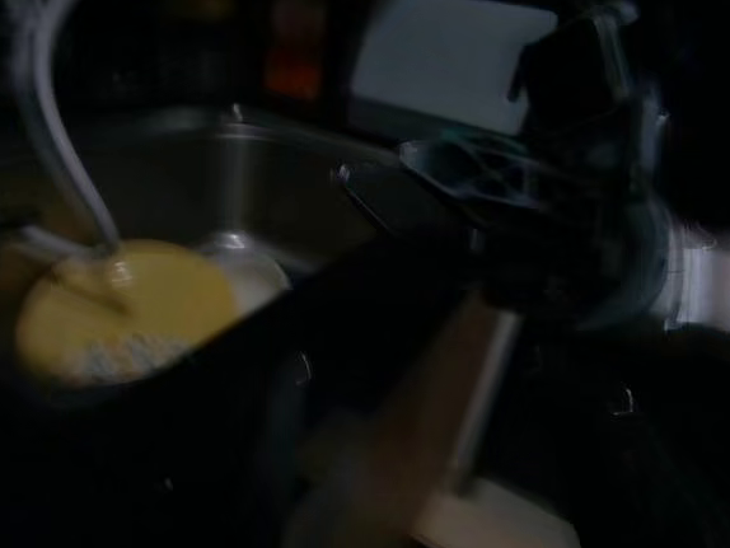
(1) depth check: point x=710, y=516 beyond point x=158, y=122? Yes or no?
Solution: No
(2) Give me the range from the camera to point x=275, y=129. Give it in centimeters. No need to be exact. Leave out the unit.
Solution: 68
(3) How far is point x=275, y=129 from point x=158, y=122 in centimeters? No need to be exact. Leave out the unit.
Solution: 15
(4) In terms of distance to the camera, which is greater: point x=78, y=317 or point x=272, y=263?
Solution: point x=272, y=263
